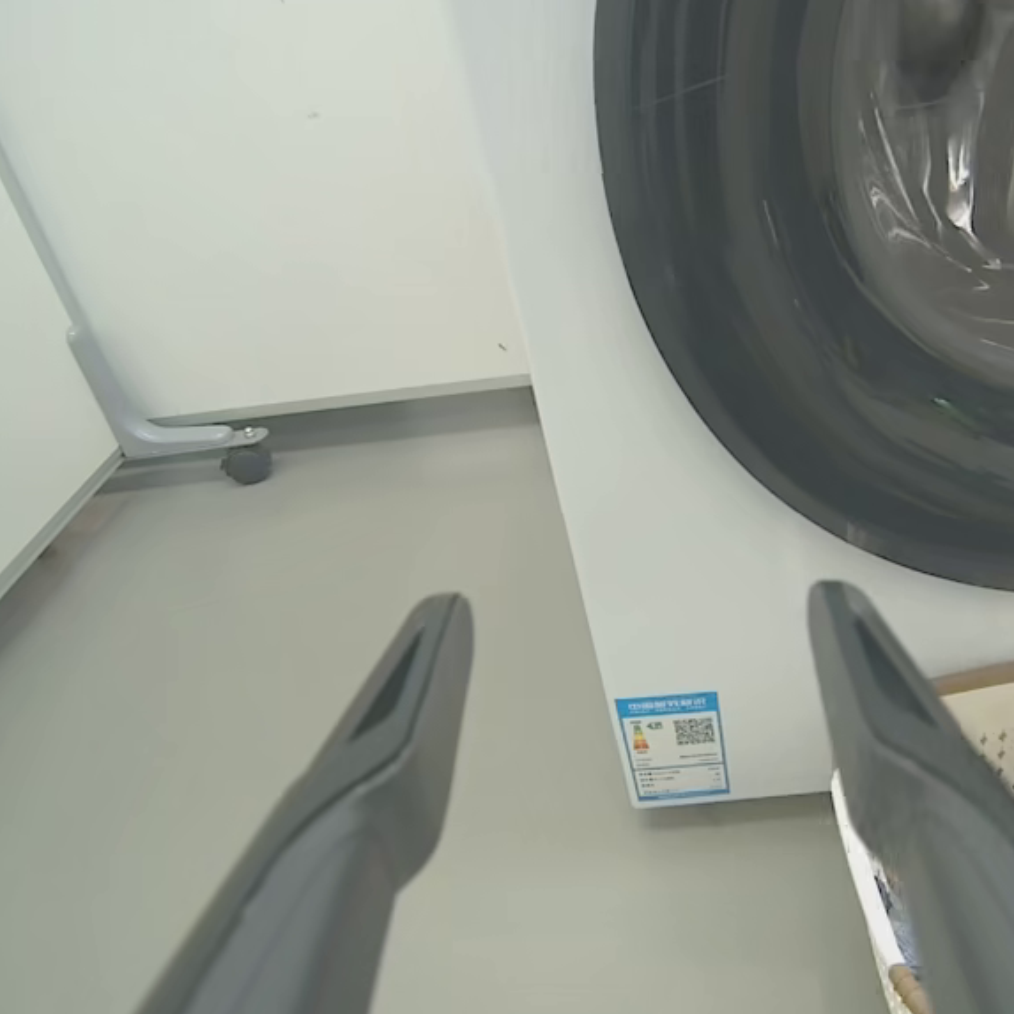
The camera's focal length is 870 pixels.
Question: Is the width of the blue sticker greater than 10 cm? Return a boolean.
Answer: false

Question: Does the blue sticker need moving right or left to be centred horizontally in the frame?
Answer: left

